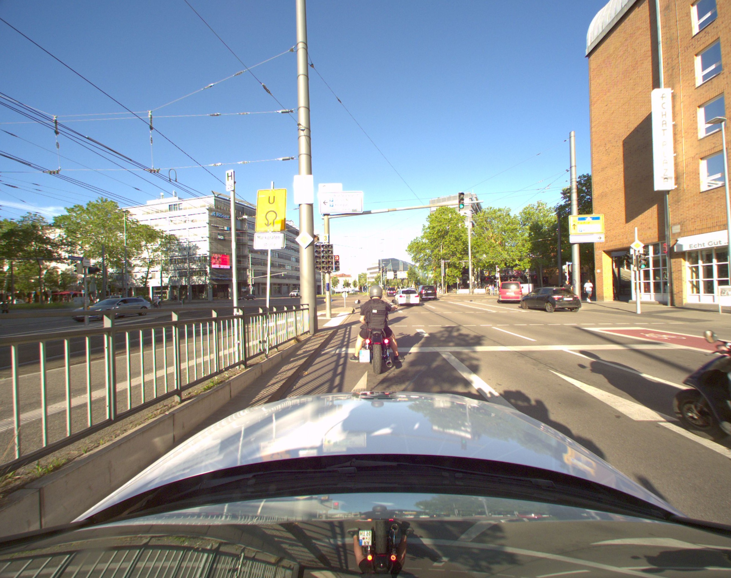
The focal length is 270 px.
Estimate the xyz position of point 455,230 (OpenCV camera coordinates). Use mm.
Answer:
(18351, -12130, 59389)

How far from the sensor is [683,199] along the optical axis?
15.3 metres

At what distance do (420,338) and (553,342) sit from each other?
3543 mm

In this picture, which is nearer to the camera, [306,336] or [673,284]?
[306,336]

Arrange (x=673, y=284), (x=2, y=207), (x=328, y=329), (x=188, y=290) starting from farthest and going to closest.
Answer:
(x=188, y=290)
(x=2, y=207)
(x=673, y=284)
(x=328, y=329)

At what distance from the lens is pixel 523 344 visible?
721cm

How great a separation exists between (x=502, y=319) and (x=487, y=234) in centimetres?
5495

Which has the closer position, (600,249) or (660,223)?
(660,223)

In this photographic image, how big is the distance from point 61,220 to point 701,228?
266 ft

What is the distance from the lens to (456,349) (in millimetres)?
6700

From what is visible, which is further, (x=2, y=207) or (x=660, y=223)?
(x=2, y=207)

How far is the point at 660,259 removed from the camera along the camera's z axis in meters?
20.3

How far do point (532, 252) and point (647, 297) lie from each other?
107 feet

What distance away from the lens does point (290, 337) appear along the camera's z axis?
22.6ft

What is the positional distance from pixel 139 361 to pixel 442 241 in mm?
61234

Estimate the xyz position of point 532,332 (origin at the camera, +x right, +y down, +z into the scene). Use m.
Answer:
(5.39, 1.48, 9.08)

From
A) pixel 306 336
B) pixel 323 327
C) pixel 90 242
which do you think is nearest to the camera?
pixel 306 336

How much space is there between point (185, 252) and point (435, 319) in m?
72.3

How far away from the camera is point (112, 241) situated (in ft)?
164

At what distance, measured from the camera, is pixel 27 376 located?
13.3 feet

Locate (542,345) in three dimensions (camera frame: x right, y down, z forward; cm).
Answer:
(448, 148, 712)

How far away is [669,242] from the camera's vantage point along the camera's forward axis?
15992 mm

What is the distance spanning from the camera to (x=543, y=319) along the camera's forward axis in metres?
12.7
